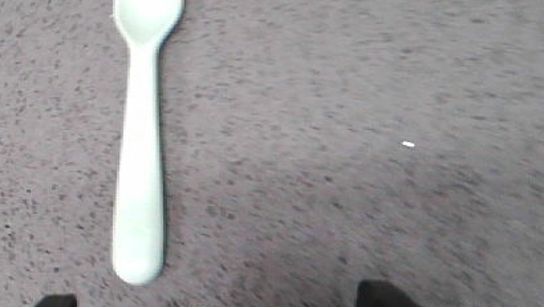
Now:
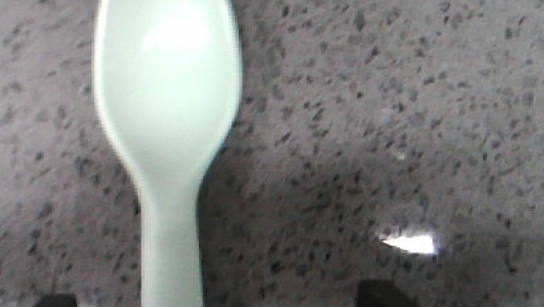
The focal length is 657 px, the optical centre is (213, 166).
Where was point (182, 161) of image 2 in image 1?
[153, 39]
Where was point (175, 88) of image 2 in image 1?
[153, 7]
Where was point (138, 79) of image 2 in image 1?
[136, 4]
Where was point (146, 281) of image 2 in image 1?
[130, 96]
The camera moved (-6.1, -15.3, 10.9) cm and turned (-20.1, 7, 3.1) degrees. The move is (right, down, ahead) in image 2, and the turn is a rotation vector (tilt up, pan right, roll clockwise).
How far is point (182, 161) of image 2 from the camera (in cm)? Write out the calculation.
Same point in image 1: (153, 39)
Lens distortion: small
Corrected for the turn = (153, 39) rotated by (20.1, -7, -3.1) degrees = (40, -229)
Shift in y = -229 - 161 = -390 px
Pixels from centre = -229 - 166 = -395 px
Depth = (focal length * move down - pixels from centre * move ahead) / shift = (657 * (-15.3) - (-395) * 10.9) / (-390) = (-10052.1 - (-4305.5)) / (-390) = -5746.6 / (-390) = 14.7 cm
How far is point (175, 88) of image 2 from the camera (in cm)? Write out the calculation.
Same point in image 1: (153, 7)
Lens distortion: small
Corrected for the turn = (153, 7) rotated by (20.1, -7, -3.1) degrees = (35, -273)
Shift in y = -273 - 88 = -361 px
Pixels from centre = -273 - 166 = -439 px
Depth = (focal length * move down - pixels from centre * move ahead) / shift = (657 * (-15.3) - (-439) * 10.9) / (-361) = (-10052.1 - (-4785.1)) / (-361) = -5267 / (-361) = 14.6 cm
